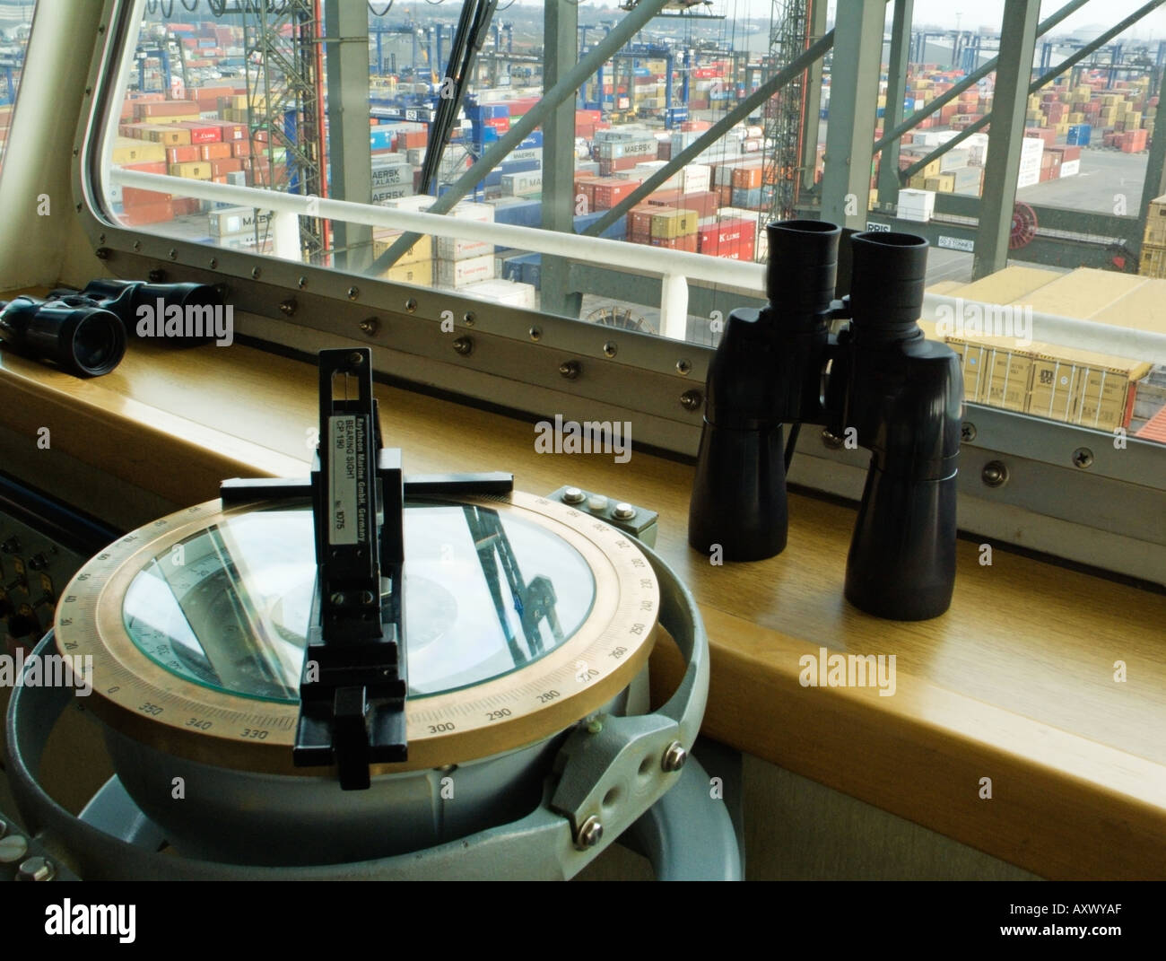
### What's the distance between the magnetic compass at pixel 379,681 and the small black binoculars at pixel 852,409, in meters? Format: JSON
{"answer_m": 0.273}

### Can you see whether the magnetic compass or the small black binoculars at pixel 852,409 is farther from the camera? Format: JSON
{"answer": "small black binoculars"}

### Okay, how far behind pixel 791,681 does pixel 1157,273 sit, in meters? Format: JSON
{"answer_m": 0.119}

